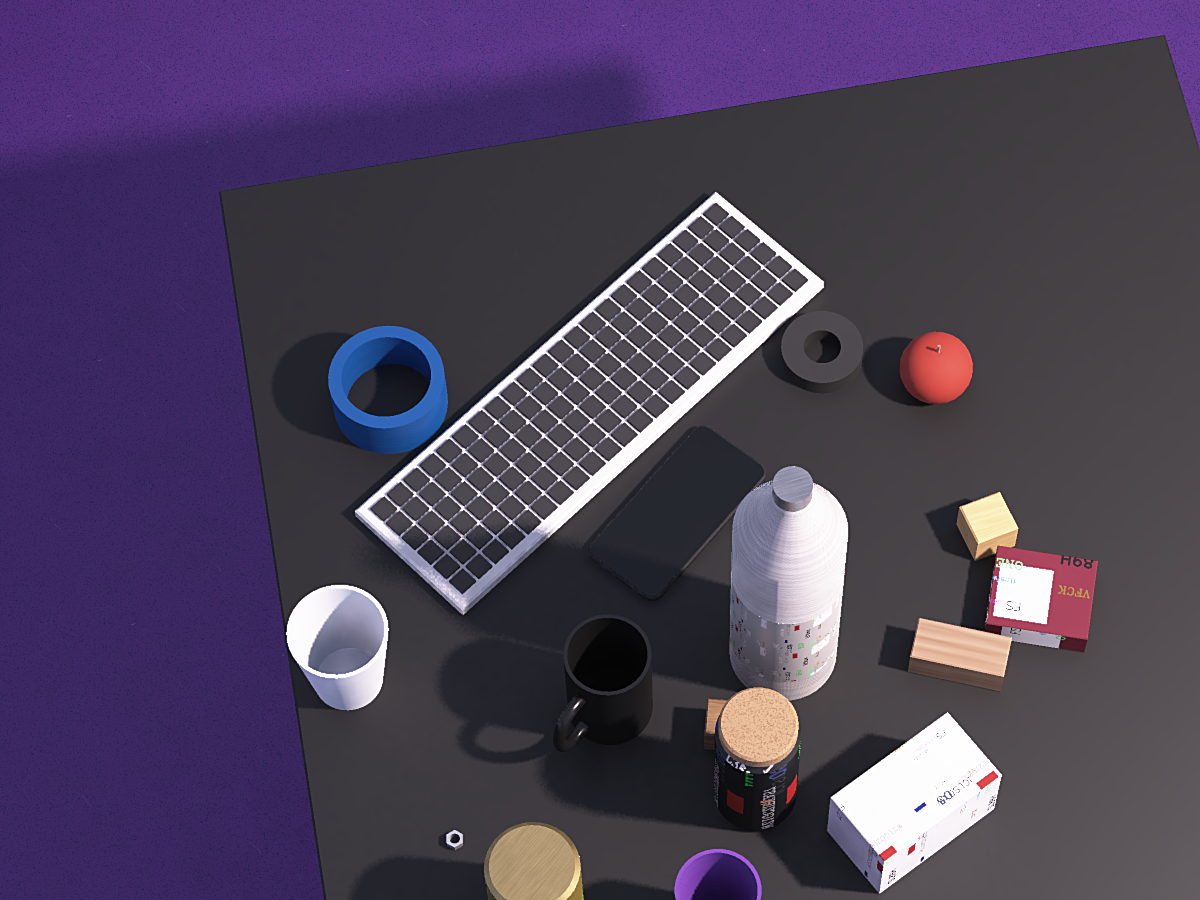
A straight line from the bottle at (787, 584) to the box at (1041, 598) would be 0.30 m long.
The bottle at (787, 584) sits 2.55 m from the camera.
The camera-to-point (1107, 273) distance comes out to 2.92 m.
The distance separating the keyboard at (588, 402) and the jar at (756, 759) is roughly 0.42 m.
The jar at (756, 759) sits 2.57 m from the camera.
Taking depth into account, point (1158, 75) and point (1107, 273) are 0.21 m apart.
